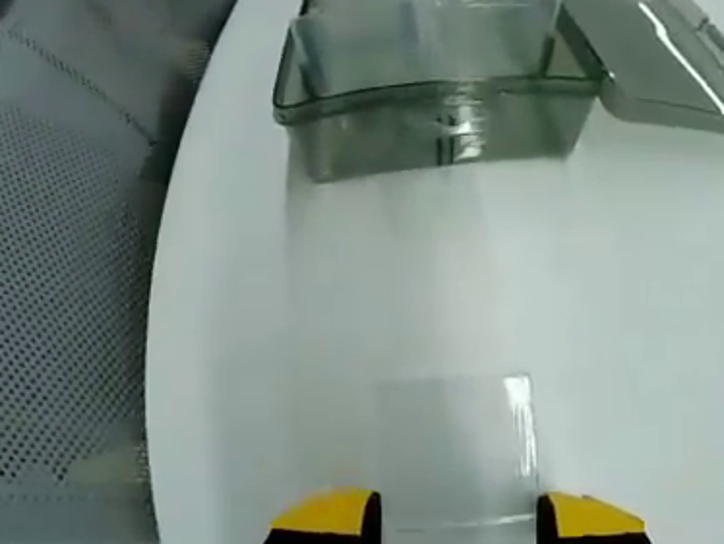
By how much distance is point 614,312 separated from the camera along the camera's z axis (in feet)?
0.408

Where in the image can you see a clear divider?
(459, 450)

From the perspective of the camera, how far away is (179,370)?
0.151m

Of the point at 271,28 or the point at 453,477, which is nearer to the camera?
the point at 453,477

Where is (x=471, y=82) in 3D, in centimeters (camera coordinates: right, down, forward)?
(3.2, -6.2, 11.8)

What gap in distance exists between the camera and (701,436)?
0.321 feet

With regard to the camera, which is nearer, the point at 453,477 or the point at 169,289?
the point at 453,477

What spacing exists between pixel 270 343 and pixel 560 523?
11.2 centimetres

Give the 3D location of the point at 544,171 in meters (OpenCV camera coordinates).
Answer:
(0.073, -0.043, 0.154)

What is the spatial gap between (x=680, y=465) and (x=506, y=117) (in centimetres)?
13.9

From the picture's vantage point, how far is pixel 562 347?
12.4 cm

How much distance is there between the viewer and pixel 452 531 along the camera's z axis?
0.108 m

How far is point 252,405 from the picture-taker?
13.9 cm

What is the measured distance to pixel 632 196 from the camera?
0.142 metres

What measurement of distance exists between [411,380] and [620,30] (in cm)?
19.8

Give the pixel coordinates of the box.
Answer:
(422, 80)

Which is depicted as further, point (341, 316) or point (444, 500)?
point (341, 316)

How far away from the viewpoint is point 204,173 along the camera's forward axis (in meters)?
0.192

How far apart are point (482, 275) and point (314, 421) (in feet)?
0.255
